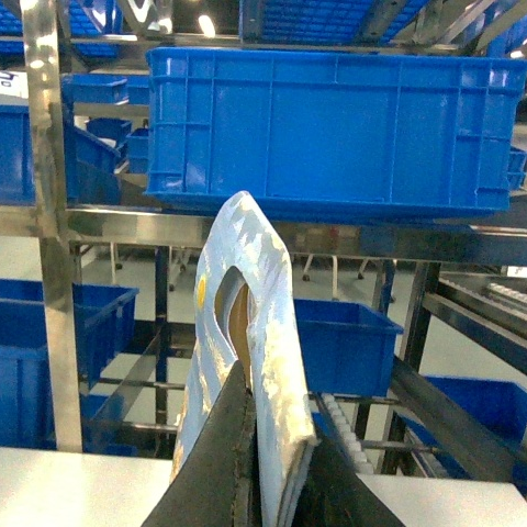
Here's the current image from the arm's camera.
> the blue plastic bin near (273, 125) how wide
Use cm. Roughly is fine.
17cm
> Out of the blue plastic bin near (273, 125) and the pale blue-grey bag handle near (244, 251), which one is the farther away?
the blue plastic bin
